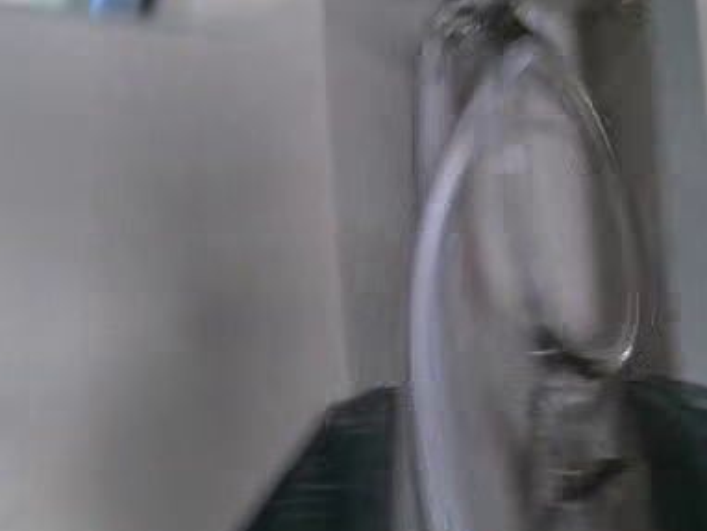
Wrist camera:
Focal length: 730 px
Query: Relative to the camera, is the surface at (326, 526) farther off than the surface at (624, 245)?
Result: no
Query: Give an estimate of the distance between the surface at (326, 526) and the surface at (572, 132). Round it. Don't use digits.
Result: ten centimetres
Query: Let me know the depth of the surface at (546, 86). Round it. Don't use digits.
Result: fourteen centimetres
